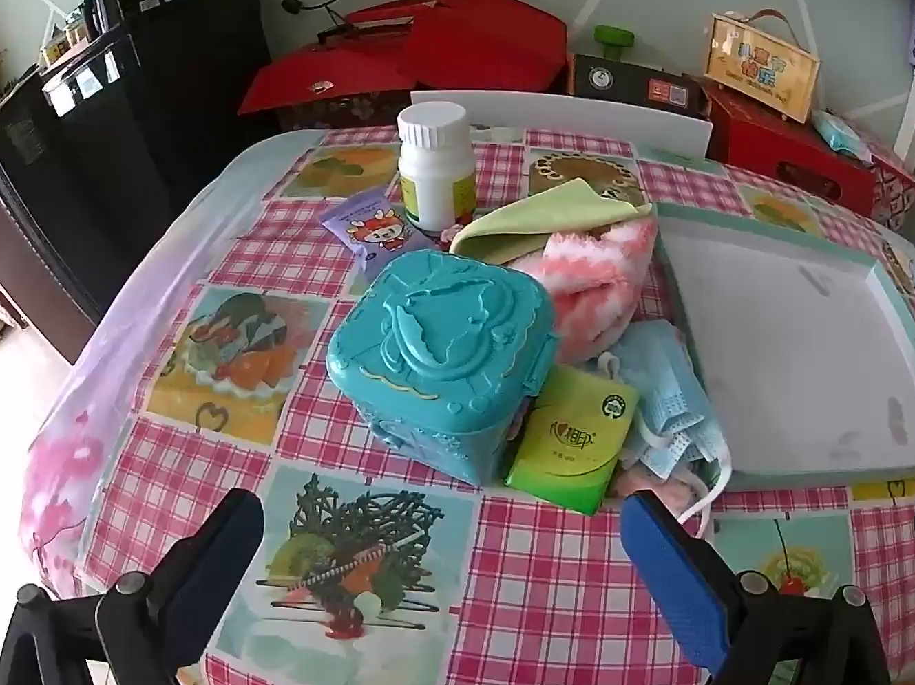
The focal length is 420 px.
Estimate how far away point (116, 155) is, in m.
0.542
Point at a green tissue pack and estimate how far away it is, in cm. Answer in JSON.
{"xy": [571, 442], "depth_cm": 18.3}
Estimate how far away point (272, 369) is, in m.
0.262
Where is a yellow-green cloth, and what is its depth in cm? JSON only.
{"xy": [537, 209], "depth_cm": 20.7}
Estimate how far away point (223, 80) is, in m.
0.528
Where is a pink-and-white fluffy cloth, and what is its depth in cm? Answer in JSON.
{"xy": [591, 271], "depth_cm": 18.5}
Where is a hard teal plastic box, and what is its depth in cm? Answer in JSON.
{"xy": [440, 347], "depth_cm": 15.4}
